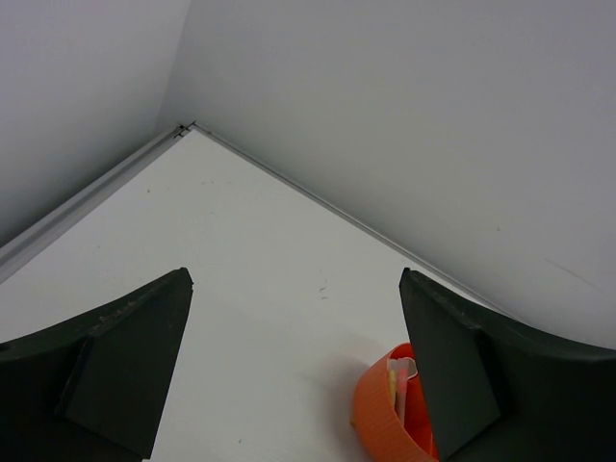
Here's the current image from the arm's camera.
Estimate the real-world distance between the spot at pixel (563, 177) and the tub seen at (380, 414).
[1] 111.3 centimeters [2] 208.8 centimeters [3] 391.7 centimeters [4] 59.4 centimeters
Answer:
[4]
Estimate the real-world distance between the spot at pixel (152, 446) and the spot at pixel (221, 246).
[1] 47.6 centimeters [2] 28.9 centimeters [3] 78.2 centimeters [4] 17.6 centimeters
Answer:
[1]
Estimate the real-world distance between the spot at pixel (230, 243) and the spot at pixel (81, 264).
[1] 11.8 centimeters [2] 3.8 centimeters [3] 20.8 centimeters [4] 6.7 centimeters
Answer:
[3]
Estimate the real-world distance between the spot at pixel (238, 139) and the spot at pixel (155, 321).
[1] 31.1 centimeters [2] 74.4 centimeters [3] 48.1 centimeters
Answer:
[2]
Please verify whether the lens is less than 20 centimeters from the tub seen at (380, 414).
[1] No [2] Yes
Answer:
[1]
Work out how far the spot at pixel (230, 243) is from the camera's viewpoint.
[1] 33.8 centimeters [2] 59.3 centimeters
Answer:
[2]
Estimate depth: the spot at pixel (238, 139).
[1] 139.9 centimeters [2] 47.6 centimeters [3] 81.6 centimeters [4] 239.8 centimeters
Answer:
[3]
What distance is the spot at pixel (221, 246) from the camera at?
[1] 254.9 centimeters [2] 121.7 centimeters [3] 27.7 centimeters [4] 58.1 centimeters
Answer:
[4]
